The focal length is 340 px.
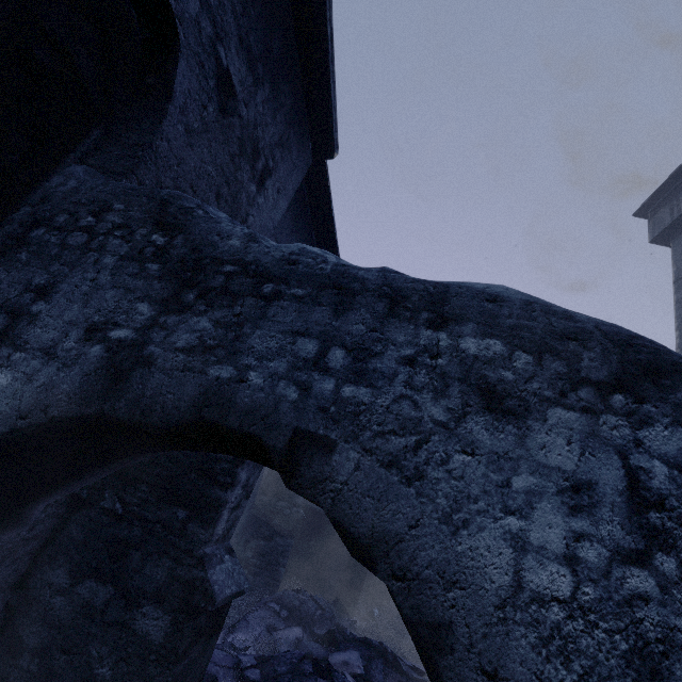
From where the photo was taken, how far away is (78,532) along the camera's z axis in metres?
2.53

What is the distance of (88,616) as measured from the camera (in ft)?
7.57

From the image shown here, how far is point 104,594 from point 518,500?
2840mm

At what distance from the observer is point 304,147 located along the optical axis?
15.5 ft

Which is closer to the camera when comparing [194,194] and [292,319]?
[292,319]

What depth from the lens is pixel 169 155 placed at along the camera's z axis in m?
2.62

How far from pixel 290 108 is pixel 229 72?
1.25 meters

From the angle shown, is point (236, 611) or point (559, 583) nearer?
point (559, 583)

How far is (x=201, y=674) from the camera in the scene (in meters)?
2.53

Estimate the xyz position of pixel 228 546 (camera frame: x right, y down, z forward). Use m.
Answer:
(-0.96, 1.74, 2.90)

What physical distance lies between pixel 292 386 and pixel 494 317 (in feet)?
2.72

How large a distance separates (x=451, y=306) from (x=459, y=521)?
778 millimetres

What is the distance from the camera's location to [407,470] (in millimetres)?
1099

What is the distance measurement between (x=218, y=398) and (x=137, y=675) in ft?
7.28

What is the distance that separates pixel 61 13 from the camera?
2012 mm

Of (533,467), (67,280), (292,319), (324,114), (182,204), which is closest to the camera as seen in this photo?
(533,467)

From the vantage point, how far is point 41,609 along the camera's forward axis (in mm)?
2344

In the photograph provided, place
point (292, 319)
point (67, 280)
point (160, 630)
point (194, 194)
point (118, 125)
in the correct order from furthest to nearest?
point (194, 194) > point (118, 125) > point (160, 630) > point (67, 280) > point (292, 319)

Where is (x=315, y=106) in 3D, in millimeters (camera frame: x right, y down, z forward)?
(-318, -2985, 4332)

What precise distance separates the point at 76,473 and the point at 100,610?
1.15 meters

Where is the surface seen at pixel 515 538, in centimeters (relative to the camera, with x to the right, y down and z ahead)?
(50, 57, 98)

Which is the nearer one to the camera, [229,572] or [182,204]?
[182,204]

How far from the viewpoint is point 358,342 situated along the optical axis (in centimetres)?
135
